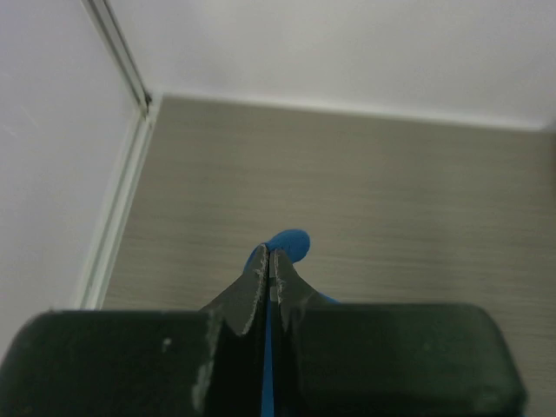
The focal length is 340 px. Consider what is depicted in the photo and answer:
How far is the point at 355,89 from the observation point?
68.1cm

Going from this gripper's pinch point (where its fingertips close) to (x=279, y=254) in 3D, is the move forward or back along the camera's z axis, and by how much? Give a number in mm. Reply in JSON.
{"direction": "back", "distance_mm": 20}

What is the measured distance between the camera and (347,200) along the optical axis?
0.66 m

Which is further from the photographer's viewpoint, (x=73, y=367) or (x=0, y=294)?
(x=0, y=294)

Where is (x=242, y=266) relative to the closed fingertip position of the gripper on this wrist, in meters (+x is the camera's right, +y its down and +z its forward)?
(-0.059, 0.079, 0.445)

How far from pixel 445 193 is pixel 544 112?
0.27 m

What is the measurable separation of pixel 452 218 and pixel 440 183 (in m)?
0.08

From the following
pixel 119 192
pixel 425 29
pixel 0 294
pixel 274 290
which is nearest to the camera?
pixel 274 290

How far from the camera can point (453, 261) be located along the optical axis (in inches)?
24.30

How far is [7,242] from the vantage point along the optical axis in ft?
1.41

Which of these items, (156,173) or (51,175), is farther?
(156,173)

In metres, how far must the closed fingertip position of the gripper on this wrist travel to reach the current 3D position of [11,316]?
0.48

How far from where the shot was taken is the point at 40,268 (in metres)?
0.49

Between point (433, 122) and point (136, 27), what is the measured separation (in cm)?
61.9

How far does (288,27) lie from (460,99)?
37.2cm

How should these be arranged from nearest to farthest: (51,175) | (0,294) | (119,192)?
(0,294), (51,175), (119,192)

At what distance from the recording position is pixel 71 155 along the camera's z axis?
0.54 m

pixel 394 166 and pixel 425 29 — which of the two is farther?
pixel 394 166

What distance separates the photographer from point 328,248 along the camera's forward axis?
24.24 inches

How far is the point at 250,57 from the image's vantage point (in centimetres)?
63.6

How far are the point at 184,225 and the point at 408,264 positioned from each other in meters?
0.41

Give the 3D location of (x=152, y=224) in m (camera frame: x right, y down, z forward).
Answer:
(-0.230, 0.026, 0.619)

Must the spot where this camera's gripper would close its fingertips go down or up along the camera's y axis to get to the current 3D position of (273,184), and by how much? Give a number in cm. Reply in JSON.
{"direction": "up", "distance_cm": 6.8}

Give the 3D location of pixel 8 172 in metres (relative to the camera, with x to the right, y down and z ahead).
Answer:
(-0.335, -0.047, 0.418)

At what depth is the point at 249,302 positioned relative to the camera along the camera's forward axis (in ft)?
0.28

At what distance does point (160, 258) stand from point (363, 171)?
0.42 meters

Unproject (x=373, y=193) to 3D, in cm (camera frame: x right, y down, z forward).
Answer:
(18.5, -3.4, 67.0)
